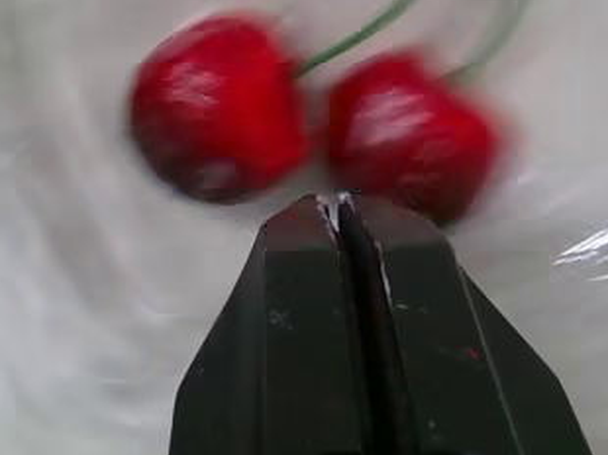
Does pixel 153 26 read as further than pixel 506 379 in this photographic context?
Yes

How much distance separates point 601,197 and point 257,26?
2.77 inches

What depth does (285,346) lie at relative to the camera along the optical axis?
0.066 m

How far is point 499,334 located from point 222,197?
6.8 centimetres

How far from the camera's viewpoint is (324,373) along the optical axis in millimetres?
64

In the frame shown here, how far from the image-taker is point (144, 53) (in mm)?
133

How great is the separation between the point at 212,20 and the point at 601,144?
73 millimetres

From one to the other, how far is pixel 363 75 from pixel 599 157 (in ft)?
0.156

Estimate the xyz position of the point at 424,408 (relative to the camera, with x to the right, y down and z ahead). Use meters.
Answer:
(0.009, 0.014, 0.062)

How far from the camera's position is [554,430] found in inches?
2.54

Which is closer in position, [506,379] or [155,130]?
[506,379]

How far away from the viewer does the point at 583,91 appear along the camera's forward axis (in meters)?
0.137

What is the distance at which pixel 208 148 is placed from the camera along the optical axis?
0.413 feet

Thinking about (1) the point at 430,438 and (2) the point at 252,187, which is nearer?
(1) the point at 430,438

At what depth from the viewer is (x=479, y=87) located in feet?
0.443

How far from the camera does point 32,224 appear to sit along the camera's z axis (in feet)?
0.481

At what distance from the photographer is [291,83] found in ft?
0.420

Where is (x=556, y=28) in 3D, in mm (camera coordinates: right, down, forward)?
(44, -35, 133)

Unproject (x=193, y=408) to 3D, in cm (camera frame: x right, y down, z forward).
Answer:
(-0.9, 1.5, 6.6)

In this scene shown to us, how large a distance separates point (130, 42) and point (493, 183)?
7.0cm
